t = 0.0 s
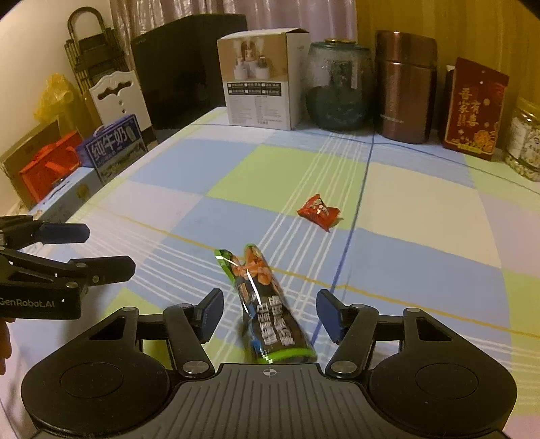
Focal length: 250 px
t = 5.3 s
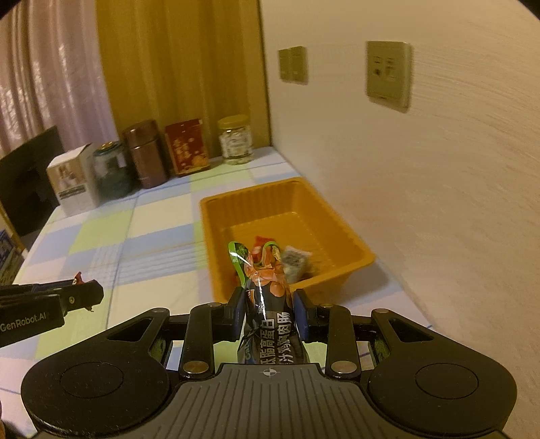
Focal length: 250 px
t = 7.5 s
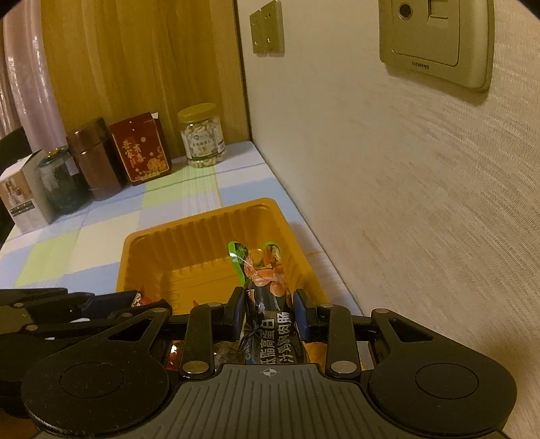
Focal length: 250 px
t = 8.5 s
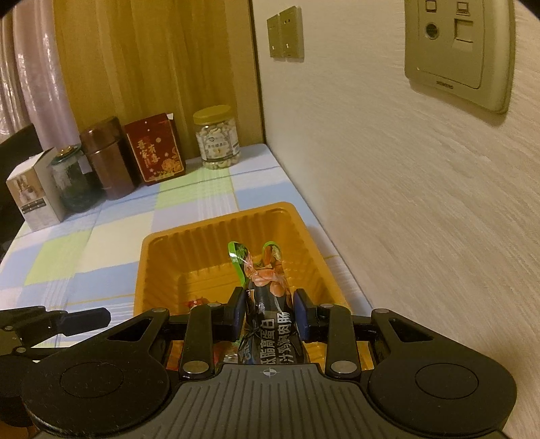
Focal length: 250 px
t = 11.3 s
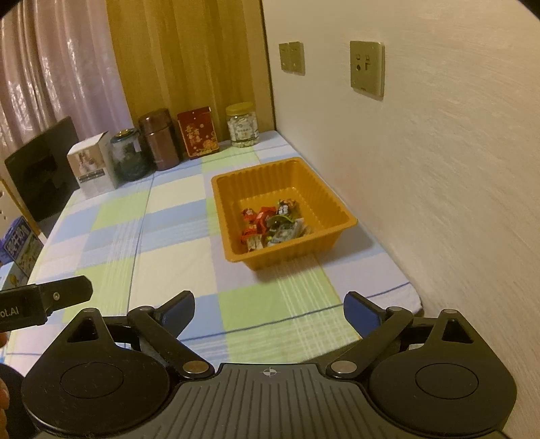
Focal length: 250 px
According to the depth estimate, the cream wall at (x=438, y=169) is 24.7 cm from the camera.
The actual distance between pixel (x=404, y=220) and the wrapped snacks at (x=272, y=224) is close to 23.2 cm.
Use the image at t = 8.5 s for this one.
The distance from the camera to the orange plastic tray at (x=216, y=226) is 33.2 cm.
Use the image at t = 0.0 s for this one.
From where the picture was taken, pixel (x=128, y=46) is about 140.5 cm away.
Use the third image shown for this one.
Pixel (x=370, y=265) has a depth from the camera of 23.6 cm.
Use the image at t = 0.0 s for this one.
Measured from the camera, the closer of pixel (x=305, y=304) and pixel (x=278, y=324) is pixel (x=278, y=324).
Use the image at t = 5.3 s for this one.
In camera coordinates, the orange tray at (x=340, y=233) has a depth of 37.5 cm.
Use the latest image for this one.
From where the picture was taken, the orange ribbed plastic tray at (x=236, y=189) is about 56.4 cm away.
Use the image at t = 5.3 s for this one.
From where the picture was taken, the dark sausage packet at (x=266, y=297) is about 12.8 cm away.
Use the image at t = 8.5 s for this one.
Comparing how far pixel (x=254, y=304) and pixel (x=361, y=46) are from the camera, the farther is pixel (x=361, y=46).
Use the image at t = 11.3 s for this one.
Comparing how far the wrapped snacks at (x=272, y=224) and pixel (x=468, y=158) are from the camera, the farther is the wrapped snacks at (x=272, y=224).
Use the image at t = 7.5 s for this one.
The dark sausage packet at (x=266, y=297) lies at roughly 12.9 cm from the camera.
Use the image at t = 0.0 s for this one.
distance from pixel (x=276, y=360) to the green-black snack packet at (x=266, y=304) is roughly 4.1 cm
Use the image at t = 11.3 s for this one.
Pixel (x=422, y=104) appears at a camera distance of 23.5 cm.
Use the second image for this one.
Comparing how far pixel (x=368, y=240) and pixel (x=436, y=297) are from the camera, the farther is pixel (x=368, y=240).
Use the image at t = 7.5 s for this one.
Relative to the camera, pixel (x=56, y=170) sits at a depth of 44.0 cm.
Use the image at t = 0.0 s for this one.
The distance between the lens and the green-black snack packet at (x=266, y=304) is 16.8 cm.
